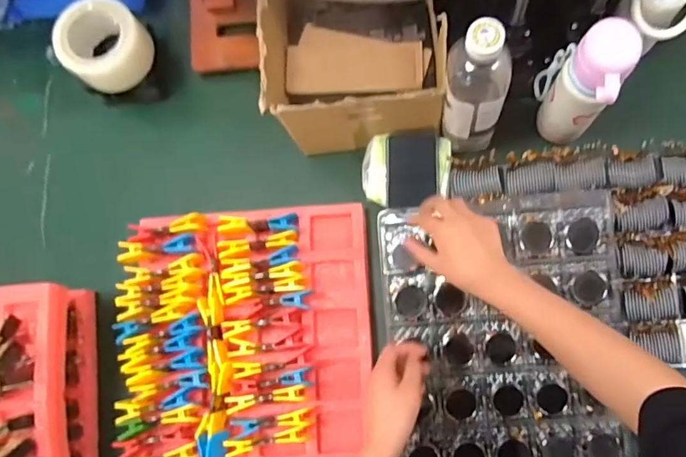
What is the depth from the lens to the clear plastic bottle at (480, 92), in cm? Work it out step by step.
Edges: (484, 17), (472, 151)
Actual size parallel to the image plane: about 17.4 cm
Size in pixels = sqrt((484 - 472)^2 + (151 - 17)^2) = 135 px
Focal length: about 490 px
Distance = focal length * actual size / size in pixels = 490 * 17.4 / 135 = 63.2 cm
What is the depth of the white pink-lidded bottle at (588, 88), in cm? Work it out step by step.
Edges: (637, 28), (536, 129)
Actual size parallel to the image plane: about 18.0 cm
Size in pixels = sqrt((637 - 536)^2 + (129 - 28)^2) = 143 px
Distance = focal length * actual size / size in pixels = 490 * 18.0 / 143 = 61.7 cm
